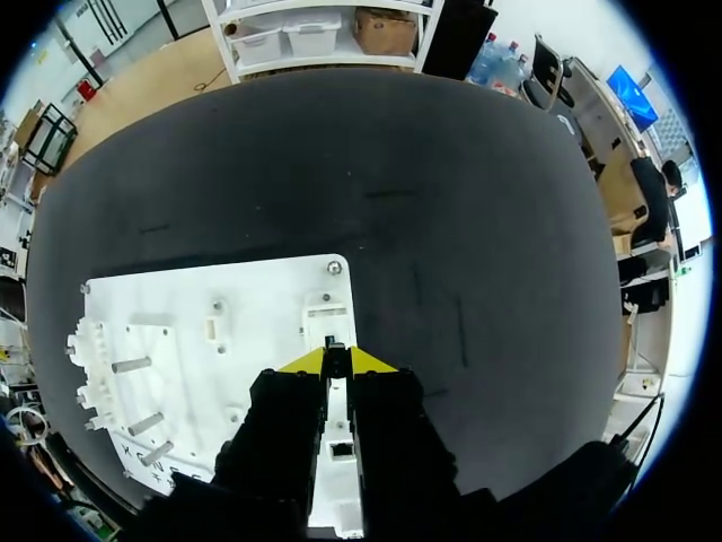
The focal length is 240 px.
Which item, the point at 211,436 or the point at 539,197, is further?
the point at 539,197

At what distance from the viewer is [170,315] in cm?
14.6

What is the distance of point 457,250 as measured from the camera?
172 millimetres

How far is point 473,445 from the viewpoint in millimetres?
141

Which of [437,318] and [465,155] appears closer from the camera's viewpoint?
[437,318]

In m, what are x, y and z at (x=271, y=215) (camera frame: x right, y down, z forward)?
(-0.057, -0.037, 0.170)

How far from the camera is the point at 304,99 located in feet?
0.640

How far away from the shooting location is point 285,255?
16.5cm

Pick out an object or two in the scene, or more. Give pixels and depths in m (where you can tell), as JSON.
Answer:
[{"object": "small black USB connector", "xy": [331, 344]}, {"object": "flat white plastic socket board", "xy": [226, 305], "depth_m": 0.150}]

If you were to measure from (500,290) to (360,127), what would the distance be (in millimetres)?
187

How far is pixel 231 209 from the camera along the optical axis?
0.170 metres

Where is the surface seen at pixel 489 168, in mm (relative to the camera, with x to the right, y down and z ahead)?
(138, -93, 190)

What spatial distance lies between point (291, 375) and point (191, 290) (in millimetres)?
122

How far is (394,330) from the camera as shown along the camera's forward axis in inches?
6.26

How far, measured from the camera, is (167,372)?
0.132 meters

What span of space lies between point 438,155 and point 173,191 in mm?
246

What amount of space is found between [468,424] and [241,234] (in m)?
0.238
